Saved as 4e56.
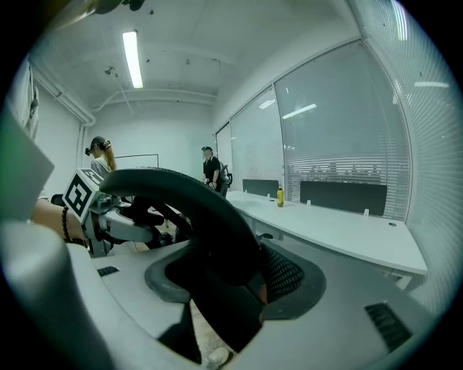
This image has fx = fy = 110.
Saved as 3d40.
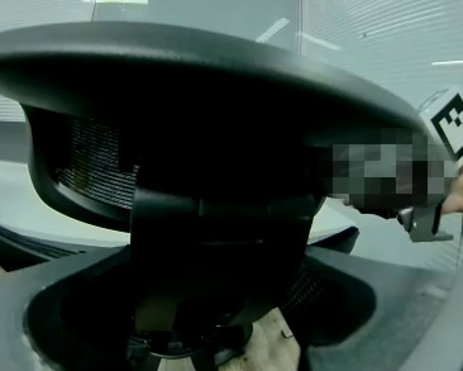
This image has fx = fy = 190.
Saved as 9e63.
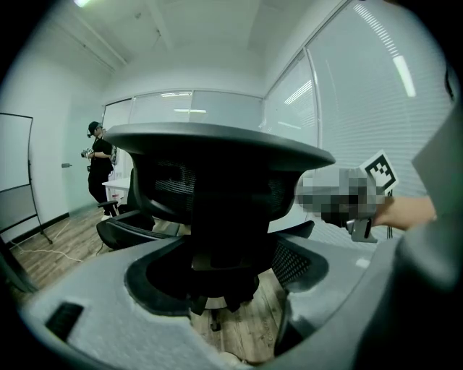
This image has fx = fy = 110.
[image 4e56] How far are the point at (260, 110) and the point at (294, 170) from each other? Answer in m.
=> 1.08 meters.
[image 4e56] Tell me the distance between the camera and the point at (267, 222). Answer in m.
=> 0.78 meters.
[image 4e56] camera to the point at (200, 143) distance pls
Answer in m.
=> 3.07 meters.
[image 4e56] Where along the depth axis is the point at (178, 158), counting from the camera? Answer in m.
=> 2.84 meters.
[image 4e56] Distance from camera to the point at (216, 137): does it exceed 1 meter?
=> Yes.
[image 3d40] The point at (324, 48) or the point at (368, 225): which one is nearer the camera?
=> The point at (368, 225).
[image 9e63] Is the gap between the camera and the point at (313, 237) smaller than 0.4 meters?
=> No.
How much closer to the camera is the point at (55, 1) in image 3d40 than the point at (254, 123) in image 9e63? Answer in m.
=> 1.28 meters.
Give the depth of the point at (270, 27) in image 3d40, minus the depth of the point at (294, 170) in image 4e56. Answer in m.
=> -0.22 meters.
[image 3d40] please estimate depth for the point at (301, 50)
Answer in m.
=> 1.01 meters.
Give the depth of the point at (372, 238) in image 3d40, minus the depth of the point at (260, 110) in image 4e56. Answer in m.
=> -0.79 meters.
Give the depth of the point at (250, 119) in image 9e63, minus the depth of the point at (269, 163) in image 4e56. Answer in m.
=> 0.27 meters.
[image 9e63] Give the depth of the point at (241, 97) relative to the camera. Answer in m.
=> 1.66 meters.
